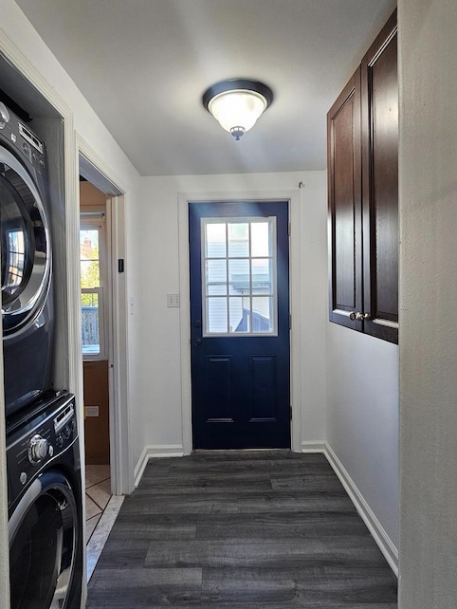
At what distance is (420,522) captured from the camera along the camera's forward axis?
65 cm

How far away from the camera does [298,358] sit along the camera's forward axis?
3.01 meters

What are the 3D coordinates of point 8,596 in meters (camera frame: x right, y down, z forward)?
(-0.40, 0.53, 0.71)

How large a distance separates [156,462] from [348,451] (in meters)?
1.39

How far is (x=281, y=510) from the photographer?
2.29 m

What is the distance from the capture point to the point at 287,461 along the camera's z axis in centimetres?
290

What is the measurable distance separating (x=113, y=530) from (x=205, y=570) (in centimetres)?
60

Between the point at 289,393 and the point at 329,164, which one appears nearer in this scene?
the point at 329,164

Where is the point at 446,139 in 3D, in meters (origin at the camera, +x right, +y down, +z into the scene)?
(0.31, -0.24, 0.54)

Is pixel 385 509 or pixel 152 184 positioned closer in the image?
pixel 385 509

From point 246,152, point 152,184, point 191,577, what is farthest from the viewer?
point 152,184

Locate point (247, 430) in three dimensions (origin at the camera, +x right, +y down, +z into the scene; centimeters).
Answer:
(15, 99, 307)

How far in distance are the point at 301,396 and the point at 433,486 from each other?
249 cm

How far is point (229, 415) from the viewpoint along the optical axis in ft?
10.1

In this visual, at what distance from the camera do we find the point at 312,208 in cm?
290

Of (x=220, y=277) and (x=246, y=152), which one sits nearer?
(x=246, y=152)

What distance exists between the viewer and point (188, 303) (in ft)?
9.63

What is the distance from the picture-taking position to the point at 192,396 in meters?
3.04

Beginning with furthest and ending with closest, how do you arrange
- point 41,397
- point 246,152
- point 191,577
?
point 246,152 > point 191,577 > point 41,397

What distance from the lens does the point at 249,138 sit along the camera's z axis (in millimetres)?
2158

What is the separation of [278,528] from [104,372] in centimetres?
158

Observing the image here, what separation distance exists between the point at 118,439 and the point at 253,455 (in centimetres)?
110

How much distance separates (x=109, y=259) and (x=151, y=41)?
4.56 feet
